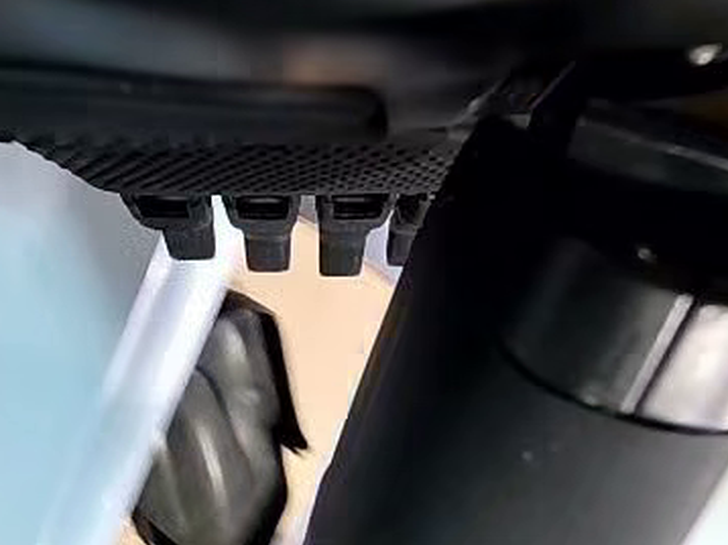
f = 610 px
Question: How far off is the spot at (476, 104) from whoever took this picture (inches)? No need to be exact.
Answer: Estimated at 2 in.

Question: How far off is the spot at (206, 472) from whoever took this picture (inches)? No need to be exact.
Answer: Estimated at 16 in.

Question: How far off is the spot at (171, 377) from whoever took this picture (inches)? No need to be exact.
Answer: Estimated at 11 in.

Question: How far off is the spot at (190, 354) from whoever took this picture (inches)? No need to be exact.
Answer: Estimated at 11 in.

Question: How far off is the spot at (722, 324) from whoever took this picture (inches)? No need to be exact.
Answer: Estimated at 2 in.

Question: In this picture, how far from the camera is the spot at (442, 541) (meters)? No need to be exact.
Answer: It's 0.06 m away.

